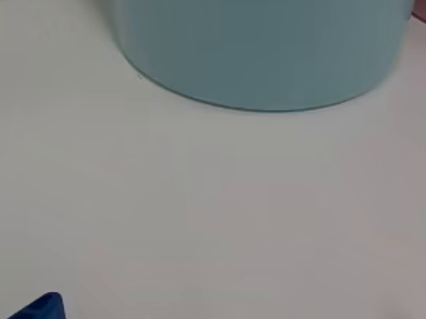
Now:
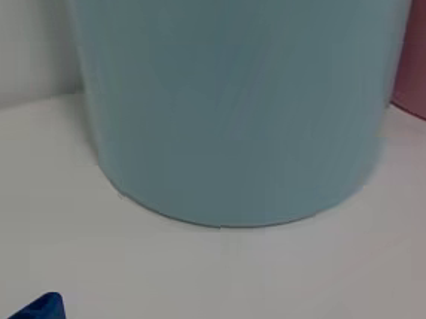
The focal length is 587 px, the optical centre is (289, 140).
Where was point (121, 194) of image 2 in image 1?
[142, 75]
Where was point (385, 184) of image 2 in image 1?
[402, 83]
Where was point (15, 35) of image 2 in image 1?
out of view
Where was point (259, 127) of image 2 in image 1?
out of view
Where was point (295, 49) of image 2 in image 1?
out of view
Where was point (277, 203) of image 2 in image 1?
[296, 86]
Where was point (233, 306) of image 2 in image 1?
[248, 174]
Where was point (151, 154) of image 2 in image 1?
[175, 26]
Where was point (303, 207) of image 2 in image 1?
[321, 94]
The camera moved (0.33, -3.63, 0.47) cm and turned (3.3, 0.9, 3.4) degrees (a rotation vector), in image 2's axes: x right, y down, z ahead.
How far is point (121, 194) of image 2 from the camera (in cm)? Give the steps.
In image 1: (142, 75)
Lens distortion: small
Corrected for the turn = (142, 75) rotated by (-3.3, -0.9, -3.4) degrees = (130, 118)
Parallax in y = 118 - 194 = -76 px
Pixels from centre = 118 - 140 = -22 px
Depth = (focal length * move down - pixels from centre * move ahead) / parallax = (587 * (-3.63) - (-22) * 0.47) / (-76) = (-2130.81 - (-10.34)) / (-76) = -2120.47 / (-76) = 27.9 cm
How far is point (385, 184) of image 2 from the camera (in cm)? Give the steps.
In image 1: (402, 83)
Lens distortion: small
Corrected for the turn = (402, 83) rotated by (-3.3, -0.9, -3.4) degrees = (389, 111)
Parallax in y = 111 - 184 = -73 px
Pixels from centre = 111 - 140 = -29 px
Depth = (focal length * move down - pixels from centre * move ahead) / parallax = (587 * (-3.63) - (-29) * 0.47) / (-73) = (-2130.81 - (-13.63)) / (-73) = -2117.18 / (-73) = 29.0 cm
